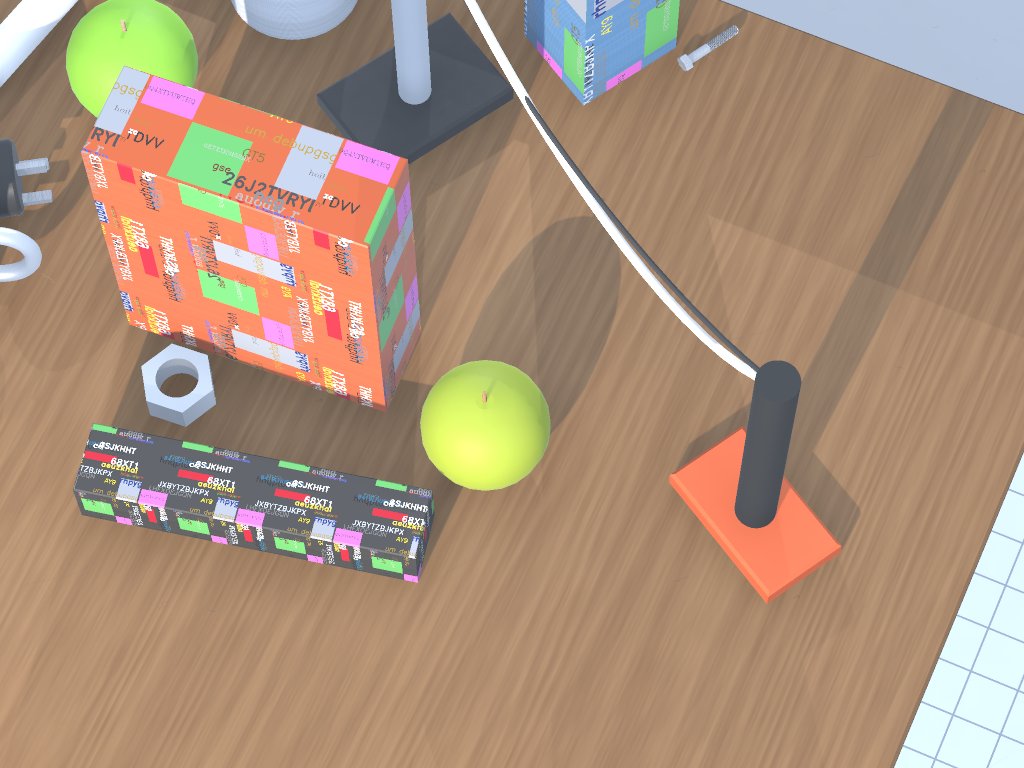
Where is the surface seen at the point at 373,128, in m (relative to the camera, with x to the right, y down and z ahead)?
(-0.083, -0.153, 1.808)

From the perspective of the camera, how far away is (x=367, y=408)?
1748mm

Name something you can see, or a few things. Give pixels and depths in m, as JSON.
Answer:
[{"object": "box", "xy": [255, 502], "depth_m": 1.682}]

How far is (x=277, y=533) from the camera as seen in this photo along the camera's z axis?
167.9 centimetres

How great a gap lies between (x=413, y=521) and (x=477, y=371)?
9.1cm

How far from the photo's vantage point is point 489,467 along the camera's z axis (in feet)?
5.506

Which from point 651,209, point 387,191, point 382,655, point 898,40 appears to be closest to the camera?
point 387,191

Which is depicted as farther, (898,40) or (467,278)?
(898,40)

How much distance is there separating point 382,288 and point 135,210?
0.456 feet

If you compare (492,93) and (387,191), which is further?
(492,93)

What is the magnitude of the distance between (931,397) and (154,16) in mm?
506

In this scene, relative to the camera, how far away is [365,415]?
1.746 m

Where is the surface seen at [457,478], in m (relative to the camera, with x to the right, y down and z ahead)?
(-0.030, 0.053, 1.692)

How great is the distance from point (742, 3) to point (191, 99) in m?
1.037

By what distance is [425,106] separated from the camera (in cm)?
181.4

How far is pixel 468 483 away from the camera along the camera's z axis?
1692 mm

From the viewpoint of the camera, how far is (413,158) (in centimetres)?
181.0

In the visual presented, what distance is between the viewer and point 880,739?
1.663 m
